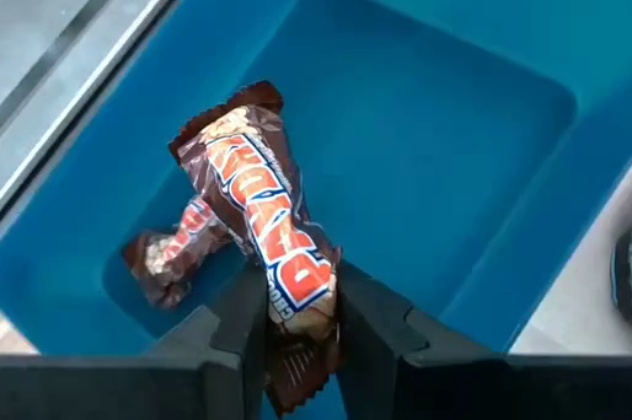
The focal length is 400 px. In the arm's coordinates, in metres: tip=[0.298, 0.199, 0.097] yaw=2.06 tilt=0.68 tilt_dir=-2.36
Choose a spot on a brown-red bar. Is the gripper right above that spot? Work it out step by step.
Brown-red bar: at (268, 229)
Going straight down, the gripper lands at: (296, 272)
Gap right in the picture ≈ -0.003 m
Gap up in the picture ≈ 0.007 m
Picture right, in the arm's axes = (cos(yaw), sin(yaw)) = (cos(2.06), sin(2.06)) = (-0.470, 0.883)
Picture up, in the arm's axes = (-sin(yaw), cos(yaw)) = (-0.883, -0.470)
Move = gap right × picture right + gap up × picture up = -0.003 × (-0.470, 0.883) + 0.007 × (-0.883, -0.470) = (-0.005, -0.006) m
Goal = tip + move = (0.298, 0.199) + (-0.005, -0.006) = (0.293, 0.193) m
Distance to move = √((-0.005)² + (-0.006)²) = 0.008 m
Lined up (within 0.02 m)? 0.008 < 0.02, so yes
